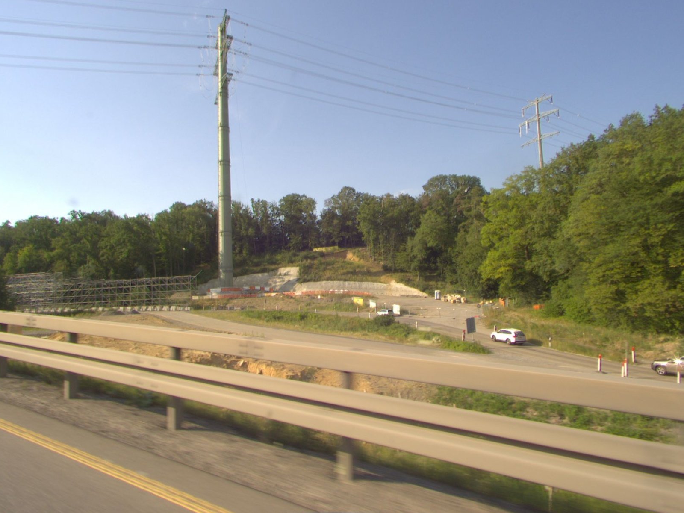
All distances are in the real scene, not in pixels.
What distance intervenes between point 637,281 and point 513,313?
2761 centimetres

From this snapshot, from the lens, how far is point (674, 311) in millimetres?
40451

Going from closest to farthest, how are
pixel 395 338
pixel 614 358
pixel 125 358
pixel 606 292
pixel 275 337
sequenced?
pixel 125 358
pixel 614 358
pixel 606 292
pixel 275 337
pixel 395 338

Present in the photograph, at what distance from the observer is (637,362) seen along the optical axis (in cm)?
3823

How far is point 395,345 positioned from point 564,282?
2807 cm

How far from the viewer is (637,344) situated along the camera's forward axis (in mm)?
43501

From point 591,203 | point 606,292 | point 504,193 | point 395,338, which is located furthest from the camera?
point 504,193

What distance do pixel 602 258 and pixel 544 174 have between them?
26521 millimetres

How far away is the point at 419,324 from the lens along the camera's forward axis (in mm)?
70422

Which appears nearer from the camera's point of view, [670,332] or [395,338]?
[670,332]

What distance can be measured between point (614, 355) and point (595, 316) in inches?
491

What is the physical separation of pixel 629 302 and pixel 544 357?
10.4m

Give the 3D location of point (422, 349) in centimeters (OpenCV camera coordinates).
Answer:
(872, 981, 4602)

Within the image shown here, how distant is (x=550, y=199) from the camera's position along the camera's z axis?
66.1 m

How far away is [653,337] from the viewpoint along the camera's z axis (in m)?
43.9

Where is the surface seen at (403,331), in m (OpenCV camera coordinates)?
(8.80, 10.47, 60.60)

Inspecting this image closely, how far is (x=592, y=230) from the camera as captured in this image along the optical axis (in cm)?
4791

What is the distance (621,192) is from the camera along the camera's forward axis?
172ft

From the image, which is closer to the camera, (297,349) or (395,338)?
(297,349)

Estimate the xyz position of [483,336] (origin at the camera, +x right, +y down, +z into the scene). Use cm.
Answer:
(1866, 1020, 5581)

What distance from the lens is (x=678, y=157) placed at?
126 feet

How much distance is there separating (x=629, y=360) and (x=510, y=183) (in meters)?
45.1

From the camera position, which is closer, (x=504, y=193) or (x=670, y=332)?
(x=670, y=332)
